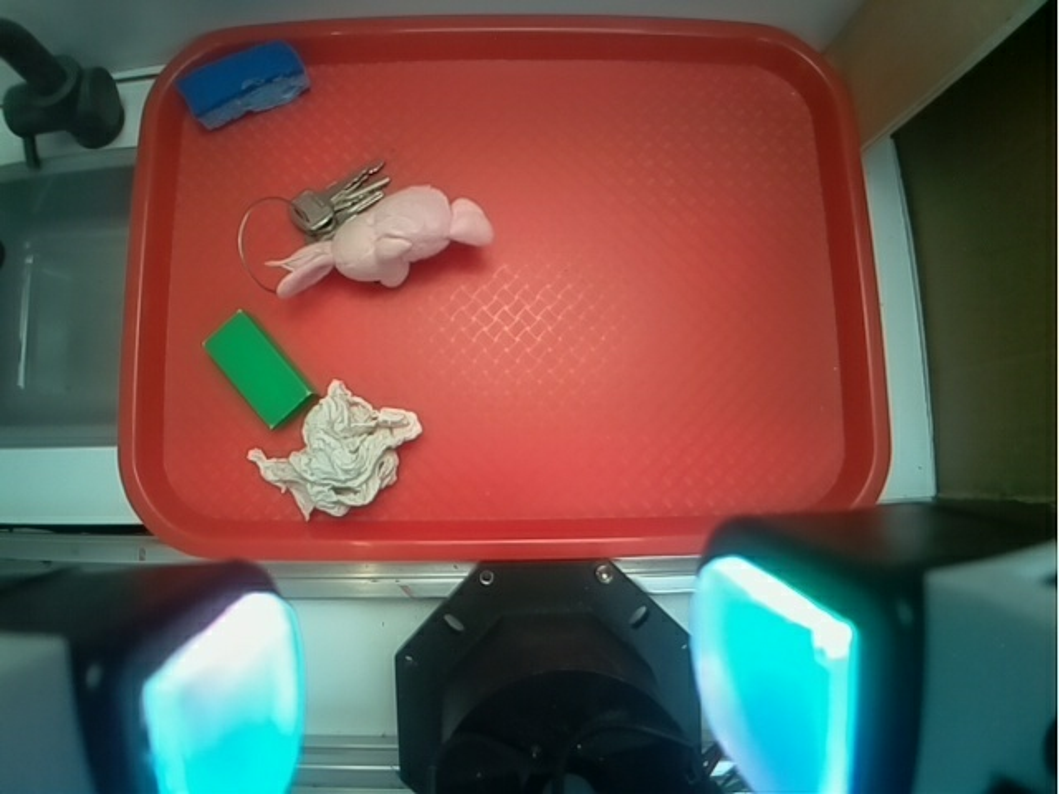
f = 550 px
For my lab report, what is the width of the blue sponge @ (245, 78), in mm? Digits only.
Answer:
36
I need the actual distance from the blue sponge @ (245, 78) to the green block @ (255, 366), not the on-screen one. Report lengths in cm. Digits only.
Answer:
16.7
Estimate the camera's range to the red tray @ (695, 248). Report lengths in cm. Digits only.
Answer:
31.2
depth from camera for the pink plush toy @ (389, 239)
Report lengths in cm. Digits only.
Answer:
28.0
